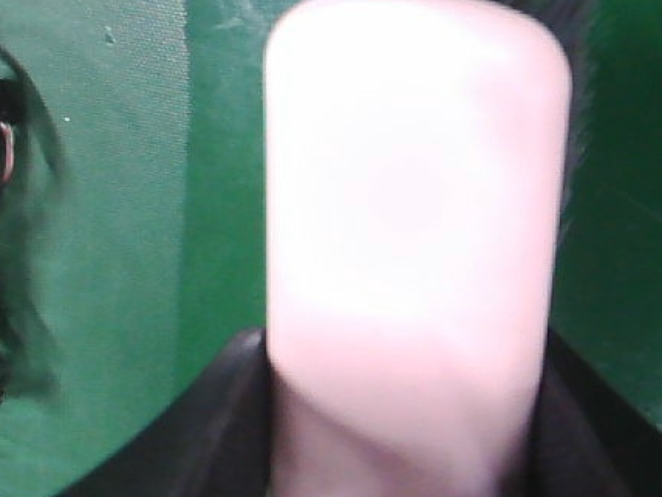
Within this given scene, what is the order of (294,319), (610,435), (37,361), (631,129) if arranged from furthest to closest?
(37,361), (631,129), (294,319), (610,435)

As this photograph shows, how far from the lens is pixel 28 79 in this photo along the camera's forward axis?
23.7 centimetres

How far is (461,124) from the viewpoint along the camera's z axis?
91 millimetres

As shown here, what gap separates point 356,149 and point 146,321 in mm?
178

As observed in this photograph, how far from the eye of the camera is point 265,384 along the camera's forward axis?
10.8cm

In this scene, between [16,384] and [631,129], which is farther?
[16,384]

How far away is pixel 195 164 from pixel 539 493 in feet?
0.520

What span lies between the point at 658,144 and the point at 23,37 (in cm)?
18.4

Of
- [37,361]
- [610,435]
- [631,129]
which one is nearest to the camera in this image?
[610,435]

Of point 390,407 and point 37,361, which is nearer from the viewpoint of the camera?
point 390,407

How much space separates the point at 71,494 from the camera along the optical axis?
0.077m

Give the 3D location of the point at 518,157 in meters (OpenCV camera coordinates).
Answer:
(0.024, -0.011, 0.094)

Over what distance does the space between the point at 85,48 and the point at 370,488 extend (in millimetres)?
170

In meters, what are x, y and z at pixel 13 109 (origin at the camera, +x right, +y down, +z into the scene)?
(-0.097, -0.043, 0.242)

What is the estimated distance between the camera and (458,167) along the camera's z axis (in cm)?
9.3

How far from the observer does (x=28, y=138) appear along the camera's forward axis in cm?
24.5

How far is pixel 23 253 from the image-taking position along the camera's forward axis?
0.261m

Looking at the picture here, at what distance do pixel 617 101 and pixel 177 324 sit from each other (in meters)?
0.152

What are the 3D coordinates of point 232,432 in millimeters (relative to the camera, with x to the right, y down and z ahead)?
(-11, 21, 92)

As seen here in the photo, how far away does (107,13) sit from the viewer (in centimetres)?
22.3

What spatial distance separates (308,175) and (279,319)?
0.022m

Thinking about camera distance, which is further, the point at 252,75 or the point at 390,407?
the point at 252,75

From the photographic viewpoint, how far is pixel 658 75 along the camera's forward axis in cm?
18.8
